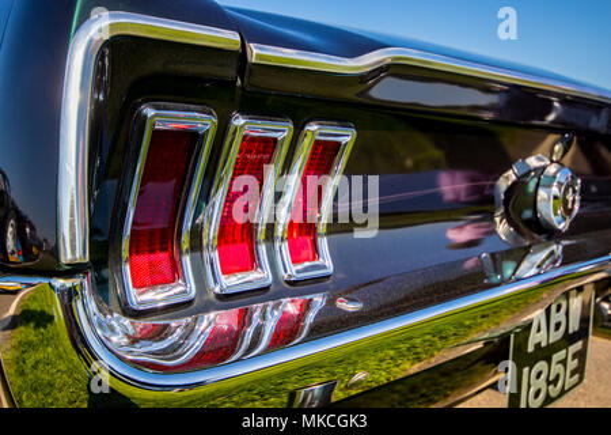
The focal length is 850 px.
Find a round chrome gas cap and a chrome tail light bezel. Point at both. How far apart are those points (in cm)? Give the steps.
Round chrome gas cap: at (557, 197), depth ≈ 123.3 cm
Chrome tail light bezel: at (185, 226), depth ≈ 91.2 cm
Difference in the image plane ≈ 49.8 cm
Depth difference = 123.3 − 91.2 = 32.1 cm
Total distance = √(difference in the image plane² + depth difference²) = √(49.8² + 32.1²) = 59.2 cm
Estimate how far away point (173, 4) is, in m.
0.80
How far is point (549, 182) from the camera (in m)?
1.24
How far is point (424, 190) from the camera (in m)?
1.18
